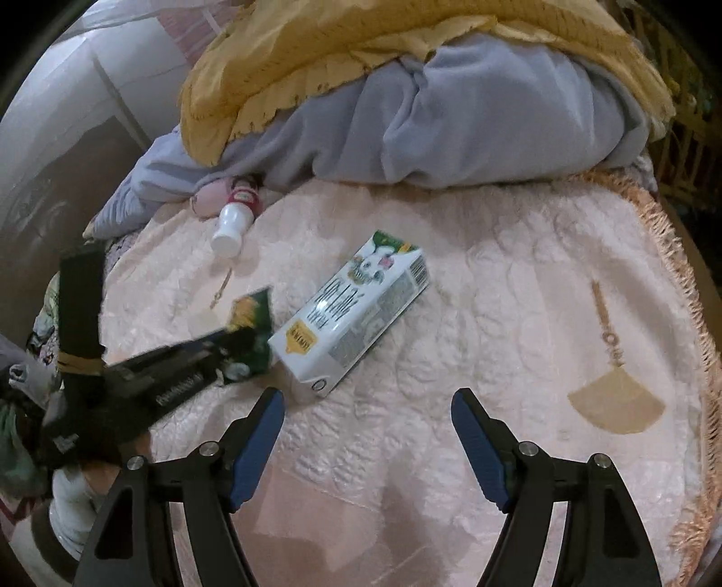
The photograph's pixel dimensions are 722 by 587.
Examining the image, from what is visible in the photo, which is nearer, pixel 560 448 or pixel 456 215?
pixel 560 448

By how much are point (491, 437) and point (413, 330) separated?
0.123 meters

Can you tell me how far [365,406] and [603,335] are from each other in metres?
0.169

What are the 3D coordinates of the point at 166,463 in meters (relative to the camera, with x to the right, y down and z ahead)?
(-0.062, 0.046, 0.063)

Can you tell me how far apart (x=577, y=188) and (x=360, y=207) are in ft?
0.734

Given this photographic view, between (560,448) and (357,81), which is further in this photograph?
(357,81)

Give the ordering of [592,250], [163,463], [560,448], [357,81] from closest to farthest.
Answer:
1. [163,463]
2. [560,448]
3. [592,250]
4. [357,81]

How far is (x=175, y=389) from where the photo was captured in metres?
0.115

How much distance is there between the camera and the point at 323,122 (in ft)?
0.772

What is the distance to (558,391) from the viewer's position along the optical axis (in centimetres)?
13.3

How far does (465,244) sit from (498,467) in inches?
7.33

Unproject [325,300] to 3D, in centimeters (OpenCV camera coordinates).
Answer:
(-2.6, -1.3, 19.0)

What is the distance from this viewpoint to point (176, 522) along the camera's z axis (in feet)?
0.520

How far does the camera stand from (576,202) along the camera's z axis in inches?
6.49

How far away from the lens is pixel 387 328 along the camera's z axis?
0.676 ft

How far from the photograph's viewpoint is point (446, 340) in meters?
0.182

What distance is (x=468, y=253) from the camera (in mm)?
208

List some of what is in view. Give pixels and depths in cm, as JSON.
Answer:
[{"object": "carton", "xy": [357, 316], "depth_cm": 17.7}, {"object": "grey blanket", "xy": [451, 118], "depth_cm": 14.7}, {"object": "small white bottle", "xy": [235, 217], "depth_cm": 31.1}]
